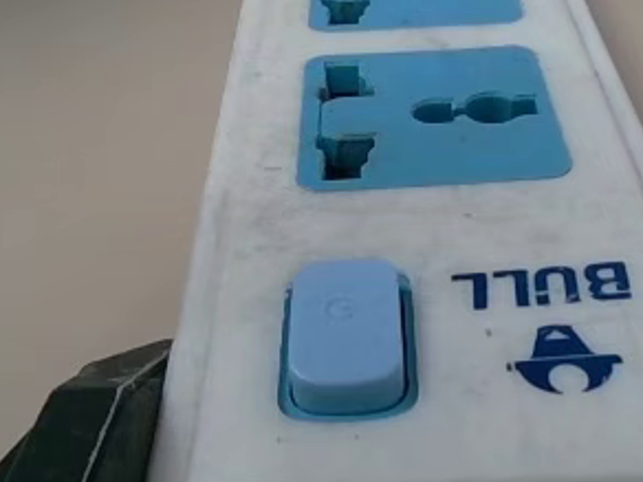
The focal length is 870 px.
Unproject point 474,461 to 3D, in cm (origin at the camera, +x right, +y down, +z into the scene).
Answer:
(1.3, 1.9, 7.2)

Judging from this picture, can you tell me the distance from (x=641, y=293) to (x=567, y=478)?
24 mm

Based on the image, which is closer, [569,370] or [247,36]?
[569,370]

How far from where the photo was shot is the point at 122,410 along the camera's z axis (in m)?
0.07

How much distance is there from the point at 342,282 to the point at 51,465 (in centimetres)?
3.2

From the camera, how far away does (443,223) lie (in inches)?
3.80

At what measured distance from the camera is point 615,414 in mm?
73

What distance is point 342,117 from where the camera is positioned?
11.7 cm

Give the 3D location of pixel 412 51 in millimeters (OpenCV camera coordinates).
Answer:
(14, -28, 130)

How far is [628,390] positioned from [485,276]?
20 millimetres

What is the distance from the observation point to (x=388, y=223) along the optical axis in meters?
0.10

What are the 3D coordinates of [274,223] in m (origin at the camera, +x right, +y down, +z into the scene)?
(-0.005, -0.002, 0.100)

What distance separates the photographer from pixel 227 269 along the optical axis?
94 millimetres

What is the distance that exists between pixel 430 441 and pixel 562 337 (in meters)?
0.02

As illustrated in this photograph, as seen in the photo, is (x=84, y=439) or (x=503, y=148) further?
(x=503, y=148)

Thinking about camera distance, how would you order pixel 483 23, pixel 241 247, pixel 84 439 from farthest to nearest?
pixel 483 23
pixel 241 247
pixel 84 439

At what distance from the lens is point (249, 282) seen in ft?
0.30

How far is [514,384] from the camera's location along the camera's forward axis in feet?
0.25

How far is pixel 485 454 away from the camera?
0.07 m

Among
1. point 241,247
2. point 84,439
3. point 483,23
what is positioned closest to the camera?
point 84,439

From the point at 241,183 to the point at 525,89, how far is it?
0.137 ft
